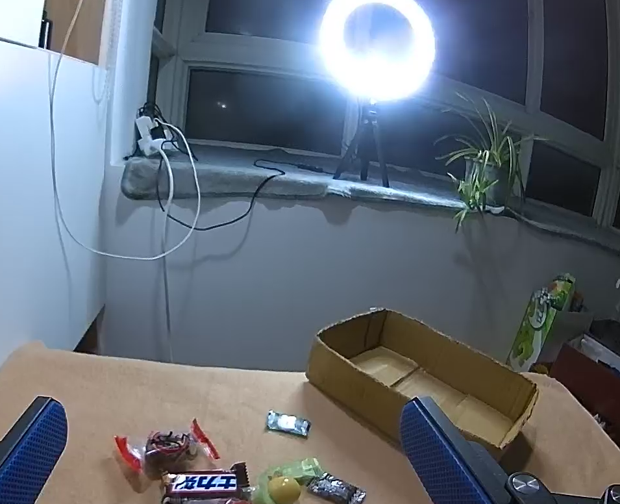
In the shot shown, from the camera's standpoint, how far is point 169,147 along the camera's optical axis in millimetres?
840

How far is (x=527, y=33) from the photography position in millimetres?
1548

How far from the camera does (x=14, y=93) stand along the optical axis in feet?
1.16

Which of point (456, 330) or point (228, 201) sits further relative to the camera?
point (456, 330)

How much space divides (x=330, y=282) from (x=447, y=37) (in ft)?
4.32

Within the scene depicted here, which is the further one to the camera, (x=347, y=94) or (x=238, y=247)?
(x=347, y=94)

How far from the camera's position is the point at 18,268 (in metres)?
0.41

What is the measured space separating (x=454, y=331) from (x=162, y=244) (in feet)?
2.49

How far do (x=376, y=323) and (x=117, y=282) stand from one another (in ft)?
1.91

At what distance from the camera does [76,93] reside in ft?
1.76

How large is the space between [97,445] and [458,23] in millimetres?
1913

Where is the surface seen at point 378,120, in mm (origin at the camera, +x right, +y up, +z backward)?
(167, 305, -893)

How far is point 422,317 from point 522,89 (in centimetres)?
139.5

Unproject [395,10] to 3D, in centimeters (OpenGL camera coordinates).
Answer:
(22.4, 56.2, -80.2)

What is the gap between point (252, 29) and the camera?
1381mm

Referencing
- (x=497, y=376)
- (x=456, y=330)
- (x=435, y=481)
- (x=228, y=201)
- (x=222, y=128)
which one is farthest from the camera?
(x=222, y=128)

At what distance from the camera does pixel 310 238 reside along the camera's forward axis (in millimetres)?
861

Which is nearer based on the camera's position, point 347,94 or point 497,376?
point 497,376

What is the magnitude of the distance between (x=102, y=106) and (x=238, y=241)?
400 millimetres

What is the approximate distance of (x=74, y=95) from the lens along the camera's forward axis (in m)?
0.53

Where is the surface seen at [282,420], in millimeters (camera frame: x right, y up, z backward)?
(-25, -175, -391)

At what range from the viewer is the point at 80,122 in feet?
1.88

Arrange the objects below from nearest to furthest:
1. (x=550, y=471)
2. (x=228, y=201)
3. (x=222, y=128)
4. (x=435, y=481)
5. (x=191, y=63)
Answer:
(x=435, y=481) → (x=550, y=471) → (x=228, y=201) → (x=191, y=63) → (x=222, y=128)
